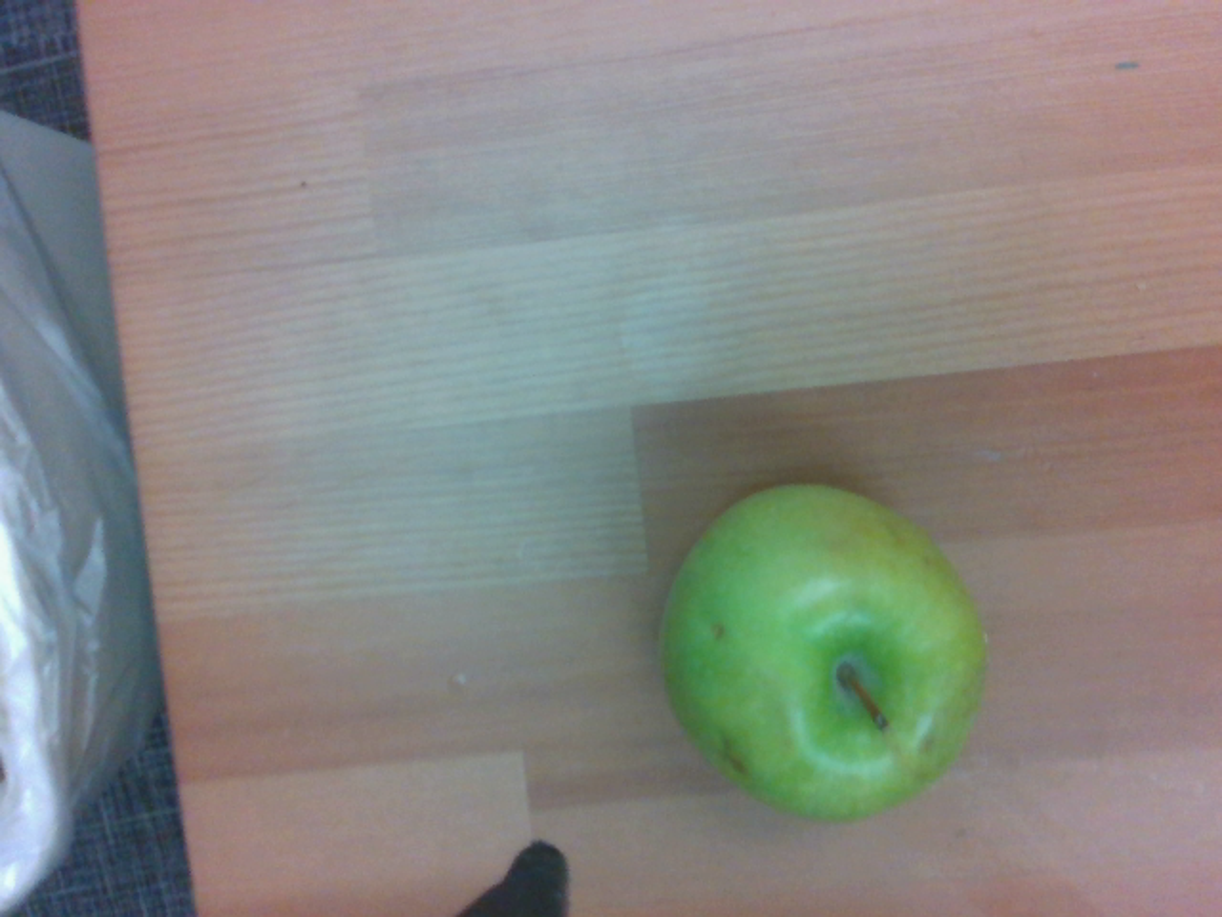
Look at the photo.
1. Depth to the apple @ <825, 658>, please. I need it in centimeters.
Its depth is about 24.2cm.
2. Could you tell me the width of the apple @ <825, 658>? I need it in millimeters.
About 70mm.
